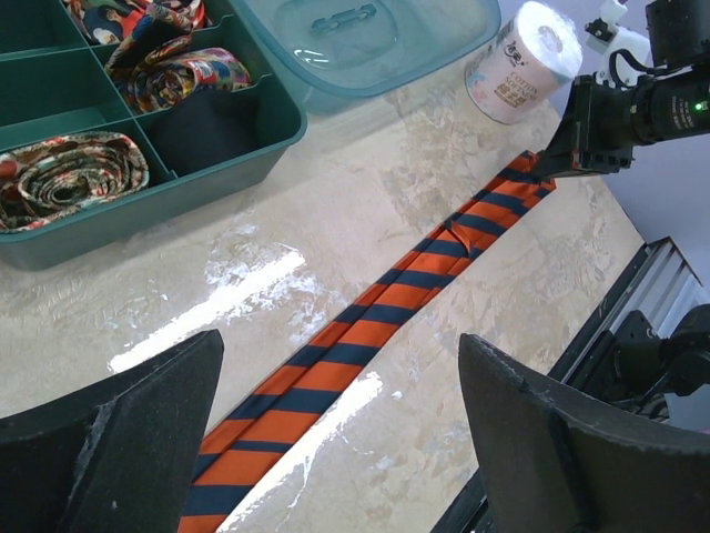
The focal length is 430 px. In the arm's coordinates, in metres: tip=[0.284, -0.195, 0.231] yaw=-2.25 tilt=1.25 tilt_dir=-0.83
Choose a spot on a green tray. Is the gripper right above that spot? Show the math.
Green tray: pixel (58, 91)
Going straight down, the gripper lands at: (228, 397)
Gap right in the picture ≈ -0.152 m
Gap up in the picture ≈ 0.209 m
Picture right, in the arm's axes = (cos(yaw), sin(yaw)) = (cos(-2.25), sin(-2.25)) = (-0.628, -0.778)
Picture up, in the arm's axes = (-sin(yaw), cos(yaw)) = (0.778, -0.628)
Move = gap right × picture right + gap up × picture up = -0.152 × (-0.628, -0.778) + 0.209 × (0.778, -0.628) = (0.258, -0.013) m
New position = tip + move = (0.284, -0.195) + (0.258, -0.013) = (0.542, -0.208) m
Distance to move = √(0.258² + (-0.013)²) = 0.258 m
Lined up (within 0.02 m)? 0.258 ≥ 0.02, so no
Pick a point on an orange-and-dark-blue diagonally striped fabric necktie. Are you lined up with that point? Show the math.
Orange-and-dark-blue diagonally striped fabric necktie: pixel (286, 404)
Going straight down, the gripper lands at: (228, 397)
Gap right in the picture ≈ 0.046 m
Gap up in the picture ≈ -0.005 m
Picture right, in the arm's axes = (cos(yaw), sin(yaw)) = (cos(-2.25), sin(-2.25)) = (-0.628, -0.778)
Picture up, in the arm's axes = (-sin(yaw), cos(yaw)) = (0.778, -0.628)
Move = gap right × picture right + gap up × picture up = 0.046 × (-0.628, -0.778) + (-0.005) × (0.778, -0.628) = (-0.033, -0.033) m
New position = tip + move = (0.284, -0.195) + (-0.033, -0.033) = (0.251, -0.228) m
Distance to move = √((-0.033)² + (-0.033)²) = 0.047 m
Lined up (within 0.02 m)? 0.047 ≥ 0.02, so no
